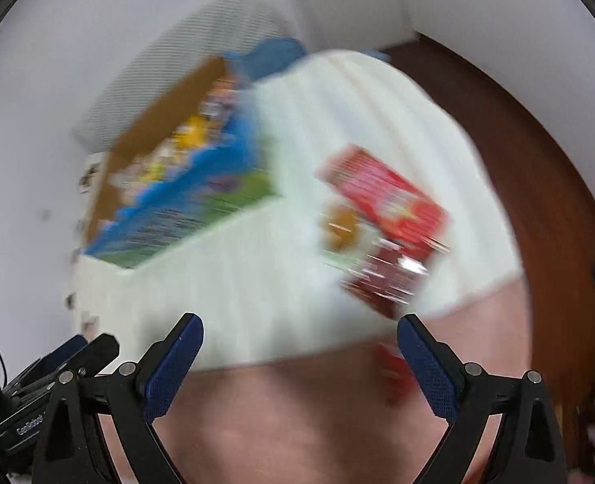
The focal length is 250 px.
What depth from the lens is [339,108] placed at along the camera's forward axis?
0.295 metres

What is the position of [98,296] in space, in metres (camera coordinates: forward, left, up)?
(0.397, 0.425, -0.114)

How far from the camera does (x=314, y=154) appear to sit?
29.3 cm

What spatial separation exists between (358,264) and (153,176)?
358 millimetres

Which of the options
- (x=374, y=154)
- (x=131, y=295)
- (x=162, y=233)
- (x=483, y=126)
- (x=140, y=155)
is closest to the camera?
(x=374, y=154)

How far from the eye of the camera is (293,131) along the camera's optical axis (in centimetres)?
31.6

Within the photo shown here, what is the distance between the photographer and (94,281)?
414 millimetres

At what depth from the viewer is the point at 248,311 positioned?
0.896 feet

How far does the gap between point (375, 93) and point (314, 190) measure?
16.4 cm

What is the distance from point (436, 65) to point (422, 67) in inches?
4.64

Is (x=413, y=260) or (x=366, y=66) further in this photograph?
(x=366, y=66)

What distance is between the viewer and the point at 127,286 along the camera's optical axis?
375 millimetres

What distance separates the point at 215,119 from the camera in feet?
1.033

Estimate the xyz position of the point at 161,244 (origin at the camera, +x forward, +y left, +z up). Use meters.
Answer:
(0.332, 0.202, -0.004)

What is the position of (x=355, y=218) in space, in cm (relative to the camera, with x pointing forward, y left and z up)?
(24.2, -5.7, 2.3)

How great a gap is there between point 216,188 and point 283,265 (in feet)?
0.361

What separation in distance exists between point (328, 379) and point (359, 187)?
0.199m

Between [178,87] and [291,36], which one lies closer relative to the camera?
[178,87]

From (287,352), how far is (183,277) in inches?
7.23

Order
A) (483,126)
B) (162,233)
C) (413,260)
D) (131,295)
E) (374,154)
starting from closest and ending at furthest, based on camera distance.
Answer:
1. (413,260)
2. (374,154)
3. (162,233)
4. (131,295)
5. (483,126)

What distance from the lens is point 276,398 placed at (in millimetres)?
233

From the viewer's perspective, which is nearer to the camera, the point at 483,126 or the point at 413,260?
the point at 413,260

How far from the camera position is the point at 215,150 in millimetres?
201
